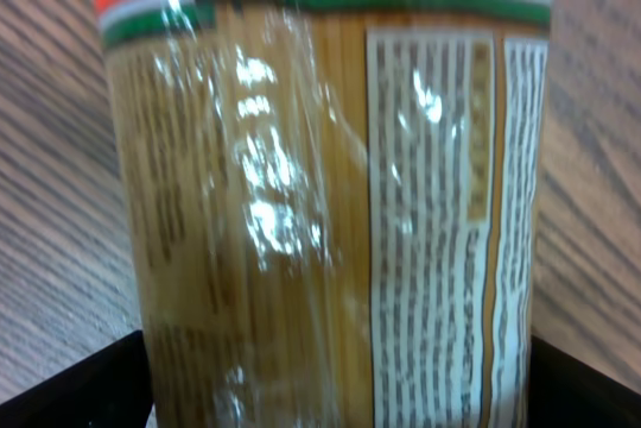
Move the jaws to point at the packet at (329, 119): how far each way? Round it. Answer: 0 cm to the left / 6 cm up.
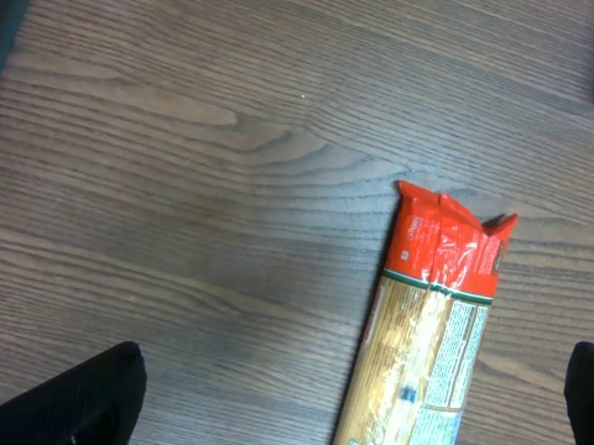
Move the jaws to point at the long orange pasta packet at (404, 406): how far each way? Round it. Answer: 4 cm to the right / 16 cm down.
